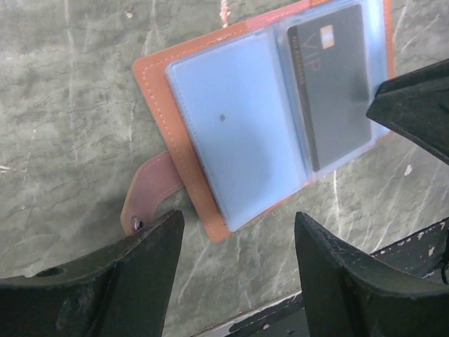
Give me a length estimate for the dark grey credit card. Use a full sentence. Measured end to end, the dark grey credit card is approximately 8.4 cm.
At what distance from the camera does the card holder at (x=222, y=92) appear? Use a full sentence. In this image, the depth of the card holder at (x=222, y=92) is roughly 14.7 cm.
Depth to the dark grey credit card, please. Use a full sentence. The dark grey credit card lies at roughly 16.9 cm from the camera.
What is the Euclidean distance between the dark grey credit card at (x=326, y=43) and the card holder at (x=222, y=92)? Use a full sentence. A straight line from the dark grey credit card at (x=326, y=43) to the card holder at (x=222, y=92) would be 6.8 cm long.
